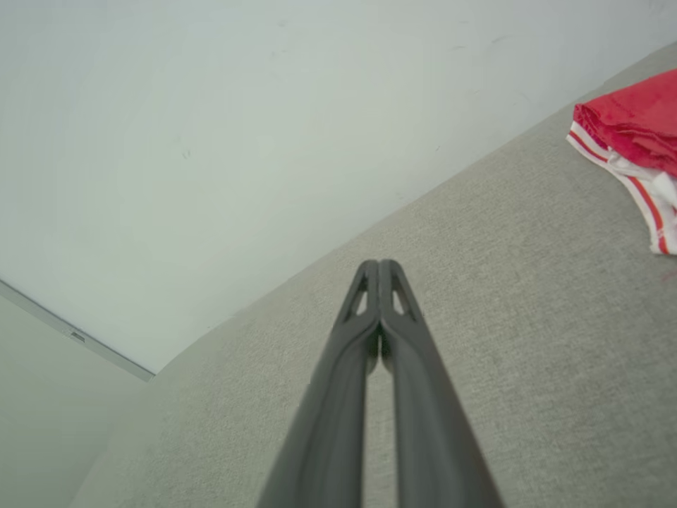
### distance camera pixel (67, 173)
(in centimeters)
76.9cm

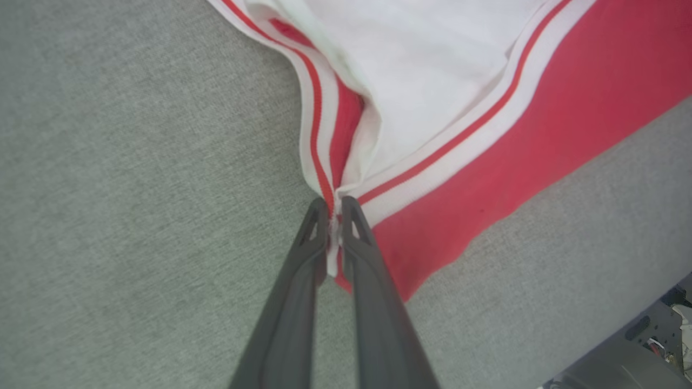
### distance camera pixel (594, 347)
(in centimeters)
15.0cm

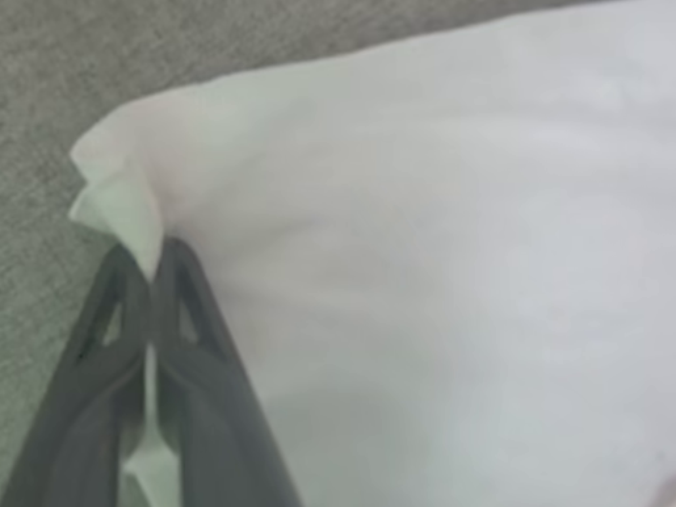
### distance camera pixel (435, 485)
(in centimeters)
10.9cm

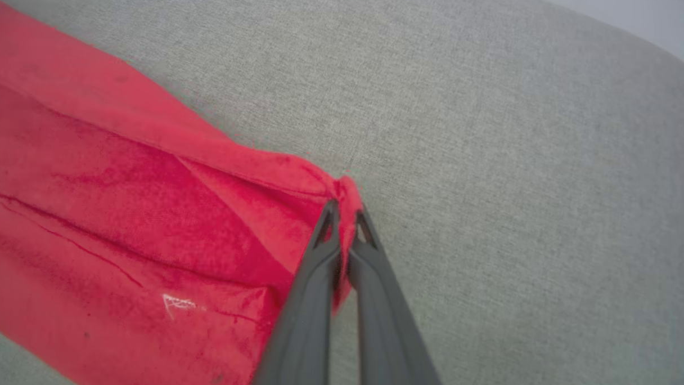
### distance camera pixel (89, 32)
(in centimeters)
20.2cm

